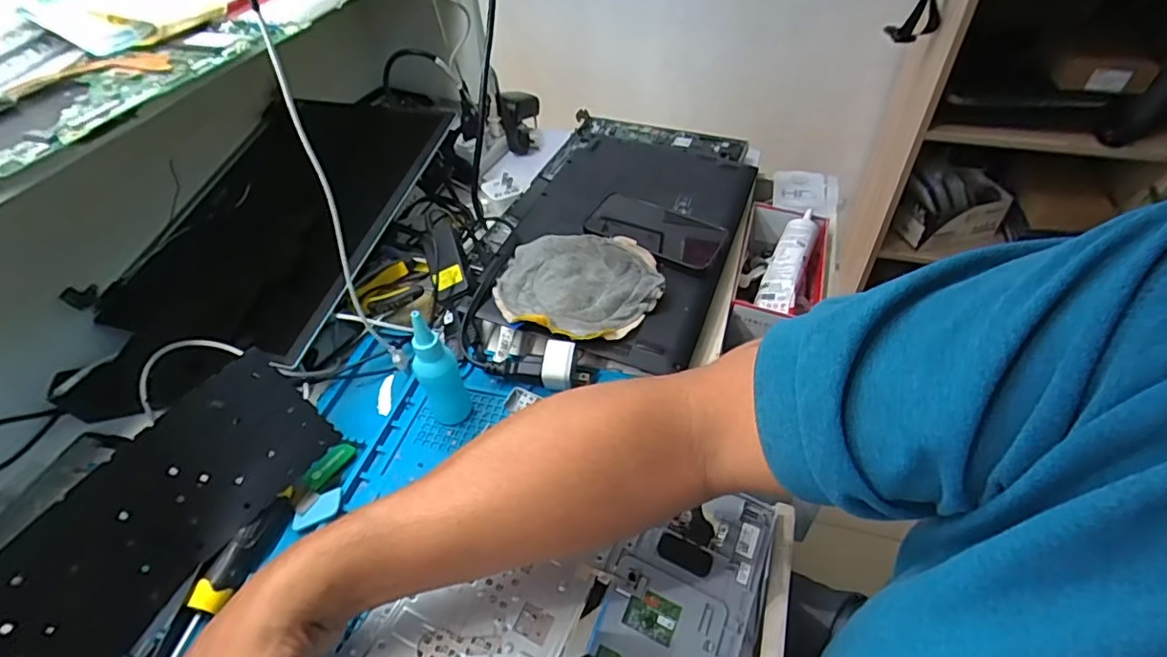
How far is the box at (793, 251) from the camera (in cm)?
67.6
